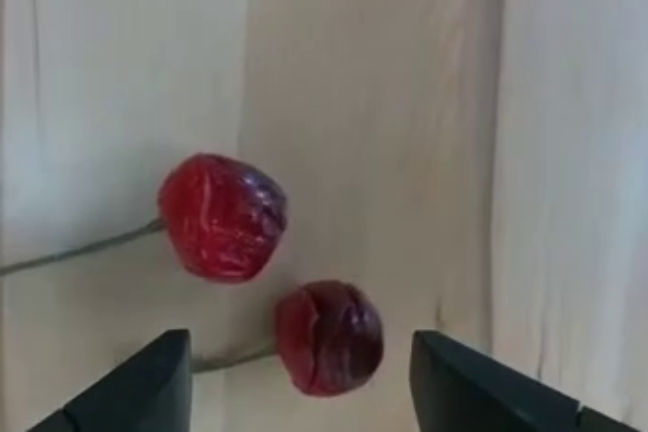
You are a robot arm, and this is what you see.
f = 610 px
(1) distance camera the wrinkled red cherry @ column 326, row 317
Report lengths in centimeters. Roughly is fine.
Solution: The wrinkled red cherry @ column 326, row 317 sits about 11 cm away.
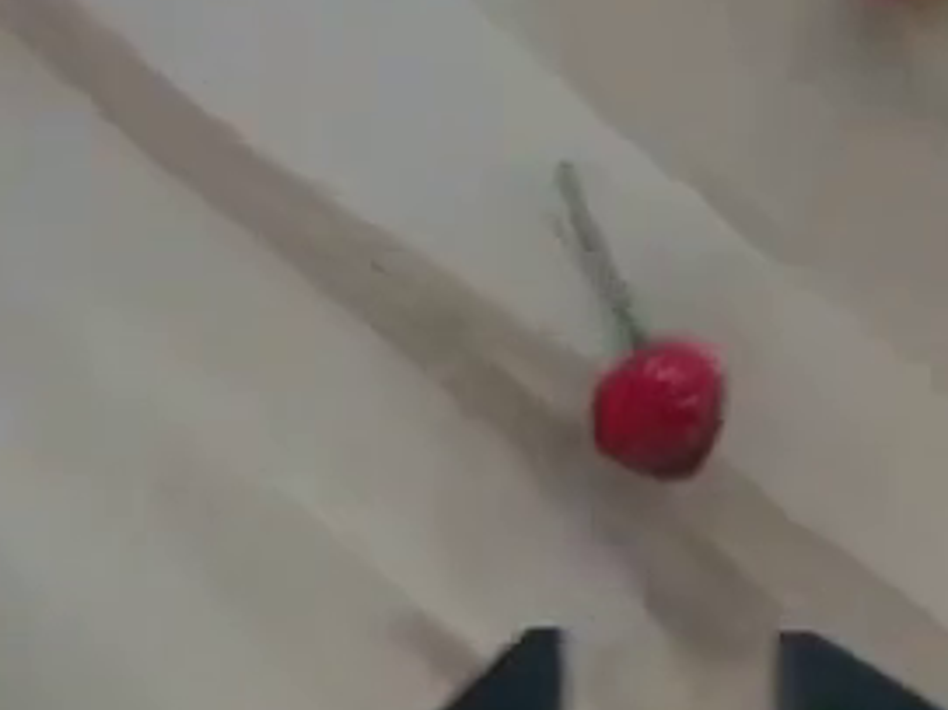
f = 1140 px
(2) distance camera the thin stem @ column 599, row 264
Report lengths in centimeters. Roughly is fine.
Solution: The thin stem @ column 599, row 264 sits about 20 cm away.
